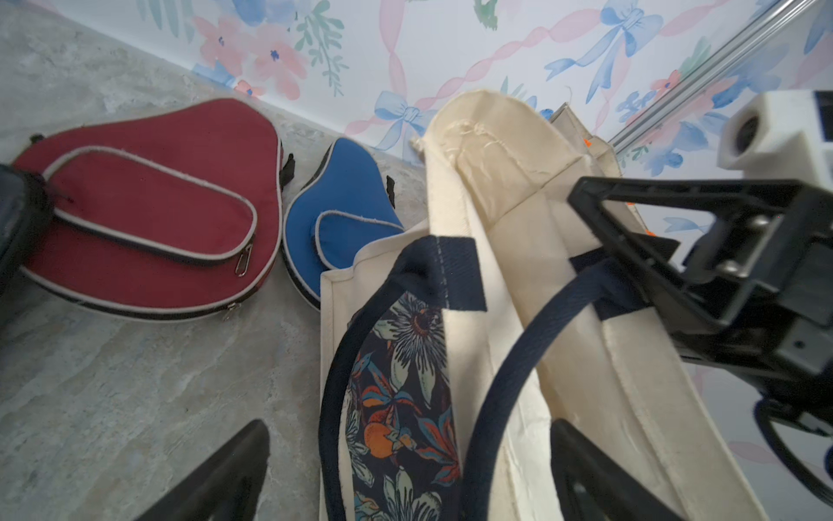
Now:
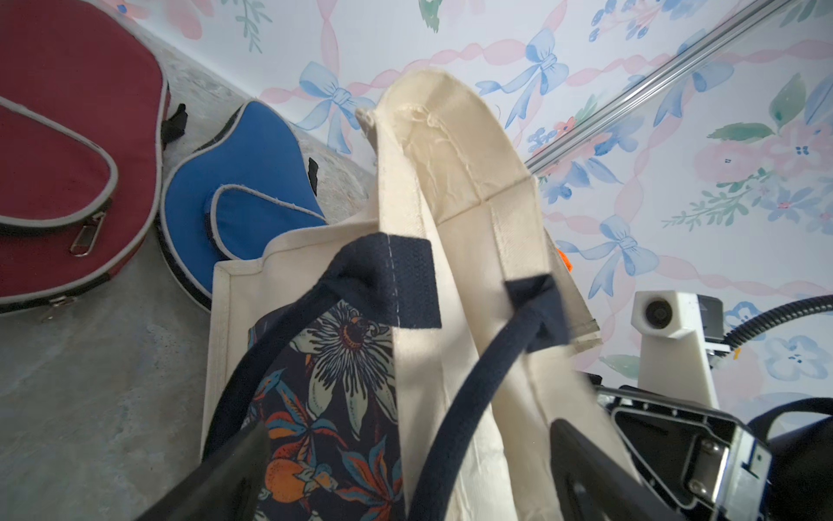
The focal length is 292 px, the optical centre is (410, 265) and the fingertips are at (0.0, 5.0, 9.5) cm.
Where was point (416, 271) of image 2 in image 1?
[463, 264]
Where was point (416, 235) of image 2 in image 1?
[462, 234]
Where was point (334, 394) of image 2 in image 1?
[410, 371]
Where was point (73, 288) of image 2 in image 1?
[239, 297]
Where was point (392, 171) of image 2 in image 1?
[439, 184]
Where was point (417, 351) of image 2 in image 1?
[465, 329]
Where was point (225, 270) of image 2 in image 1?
[328, 278]
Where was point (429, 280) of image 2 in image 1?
[474, 271]
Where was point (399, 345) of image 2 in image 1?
[448, 324]
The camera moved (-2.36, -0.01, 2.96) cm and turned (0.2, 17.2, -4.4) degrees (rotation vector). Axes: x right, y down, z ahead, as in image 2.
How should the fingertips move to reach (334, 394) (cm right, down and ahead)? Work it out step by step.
Match in image 1: (410, 371)
Lens distortion: small
Without the rotation = (410, 371) rotated by (-0.2, -17.2, 4.4) degrees = (311, 374)
Disparity in x = 311 - 334 = -23 px
Pixels from centre = 311 - 410 = -99 px
Depth = (focal length * move right - pixels from centre * move ahead) / disparity = (292 * (-2.36) - (-99) * 2.96) / (-23) = (-689.12 - (-293.04)) / (-23) = -396.08 / (-23) = 17.2 cm
Right of the camera: about -4.5 cm
Down from the camera: about 7.1 cm
From the fingertips = (right, down, depth) - fingertips = (-4.5, 7.1, 17.2) - (0.0, 5.0, 9.5) = (-4.5, 2.1, 7.7) cm
Between the fingers? no
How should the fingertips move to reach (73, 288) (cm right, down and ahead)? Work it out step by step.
Match in image 1: (239, 297)
Lens distortion: small, but non-square pixels can throw off triangulation
Estimated depth: about 17.8 cm
Right of the camera: about -20.6 cm
Down from the camera: about 1.2 cm
From the fingertips = (right, down, depth) - fingertips = (-20.6, 1.2, 17.8) - (0.0, 5.0, 9.5) = (-20.6, -3.8, 8.3) cm
Between the fingers? no
